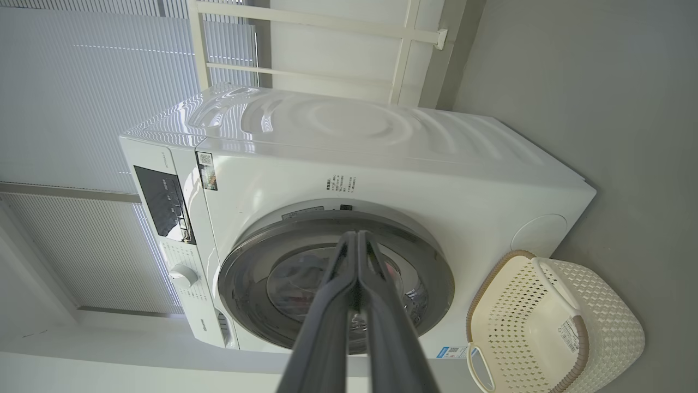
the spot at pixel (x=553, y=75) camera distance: 574 mm.
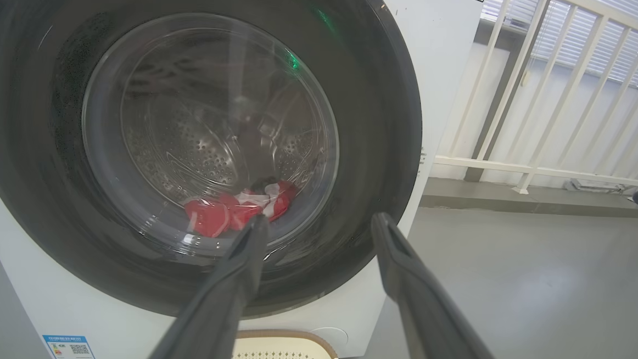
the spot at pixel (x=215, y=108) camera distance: 363 mm.
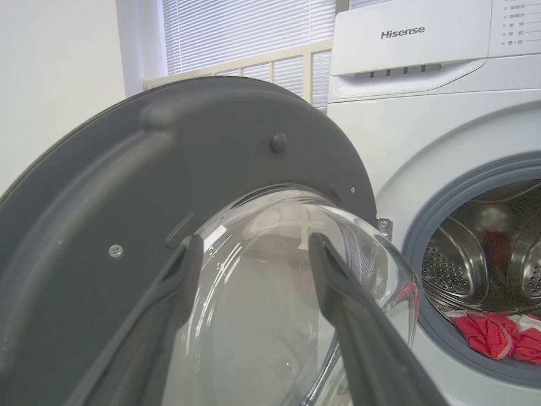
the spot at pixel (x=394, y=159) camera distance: 392 mm.
